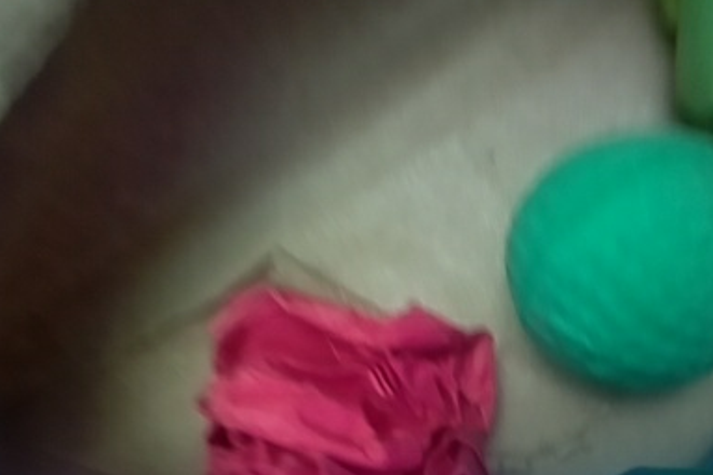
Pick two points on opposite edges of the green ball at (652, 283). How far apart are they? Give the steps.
Physical size ~ 3.7 cm
Opposite edges: (605, 141), (684, 380)
Size in pixels = sqrt((684 - 605)**2 + (380 - 141)**2) = 252 px
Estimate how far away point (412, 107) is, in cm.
12.0
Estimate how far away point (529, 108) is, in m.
0.12
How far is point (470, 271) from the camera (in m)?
0.12
